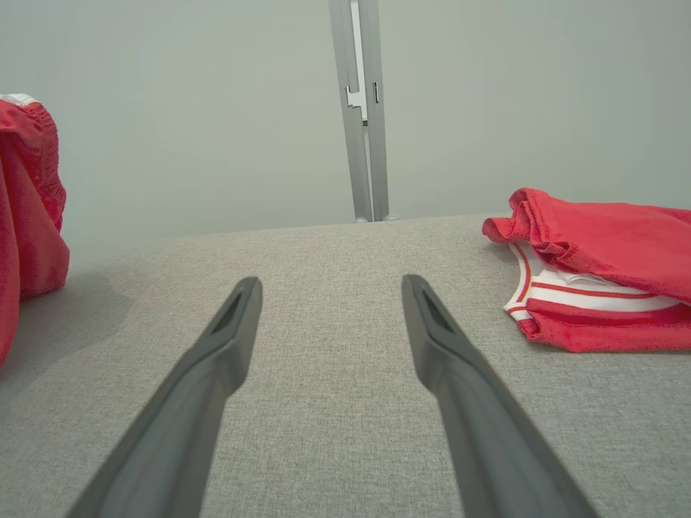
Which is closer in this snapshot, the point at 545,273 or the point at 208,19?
the point at 545,273

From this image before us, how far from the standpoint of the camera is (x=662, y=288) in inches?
9.41

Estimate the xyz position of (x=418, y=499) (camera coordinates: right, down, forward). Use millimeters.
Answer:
(37, 121, 180)

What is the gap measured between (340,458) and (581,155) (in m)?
0.712

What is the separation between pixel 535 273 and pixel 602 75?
50.9 centimetres

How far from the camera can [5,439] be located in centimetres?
23.2

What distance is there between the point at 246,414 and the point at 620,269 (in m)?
0.270

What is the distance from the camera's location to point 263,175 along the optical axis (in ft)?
2.453

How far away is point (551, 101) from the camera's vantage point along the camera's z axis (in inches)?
24.94

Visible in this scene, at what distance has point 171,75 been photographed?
65.9 cm

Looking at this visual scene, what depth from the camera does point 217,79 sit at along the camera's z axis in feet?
2.158

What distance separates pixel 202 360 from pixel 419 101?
67.2 cm

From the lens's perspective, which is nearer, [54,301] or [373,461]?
[373,461]

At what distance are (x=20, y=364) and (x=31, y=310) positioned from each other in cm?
10.4

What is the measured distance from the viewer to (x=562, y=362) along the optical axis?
0.780 feet

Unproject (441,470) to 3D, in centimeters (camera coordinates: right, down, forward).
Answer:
(5.1, 11.1, 19.0)

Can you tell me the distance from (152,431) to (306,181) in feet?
2.340

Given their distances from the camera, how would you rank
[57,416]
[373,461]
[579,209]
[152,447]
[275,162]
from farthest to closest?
1. [275,162]
2. [579,209]
3. [57,416]
4. [373,461]
5. [152,447]

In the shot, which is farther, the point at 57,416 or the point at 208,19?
the point at 208,19

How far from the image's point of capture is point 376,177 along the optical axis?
73.2 cm

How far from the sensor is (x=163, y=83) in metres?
0.667

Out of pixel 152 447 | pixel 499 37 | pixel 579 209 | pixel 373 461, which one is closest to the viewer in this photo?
pixel 152 447

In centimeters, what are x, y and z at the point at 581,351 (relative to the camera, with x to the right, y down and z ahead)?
(15.6, 6.1, 24.2)
